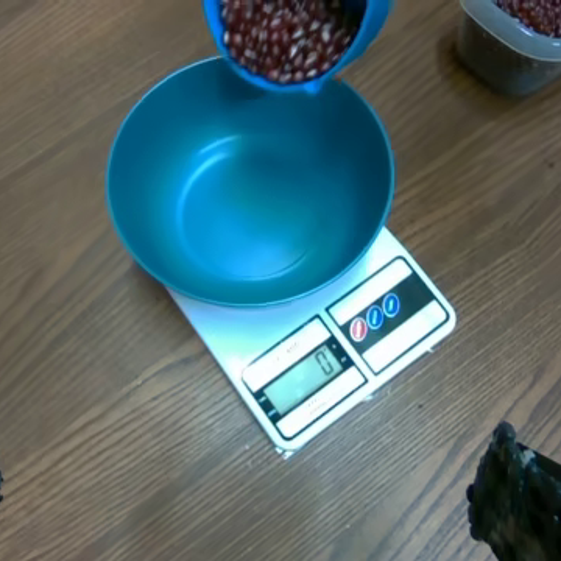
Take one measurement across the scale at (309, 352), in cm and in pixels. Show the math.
Physical size ≈ 15.2 cm
Edges: (227, 376), (405, 249)
Size in pixels = √((405 − 227)² + (376 − 249)²) = 219 px
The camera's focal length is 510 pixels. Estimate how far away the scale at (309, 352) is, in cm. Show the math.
Depth = focal length × physical size ÷ size in pixels = 510 × 15.2 ÷ 219 = 35.4 cm
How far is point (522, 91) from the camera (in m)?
0.406
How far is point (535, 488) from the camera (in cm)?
7.8
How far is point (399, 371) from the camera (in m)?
0.351
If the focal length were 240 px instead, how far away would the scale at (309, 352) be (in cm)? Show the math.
Depth = focal length × physical size ÷ size in pixels = 240 × 15.2 ÷ 219 = 16.7 cm
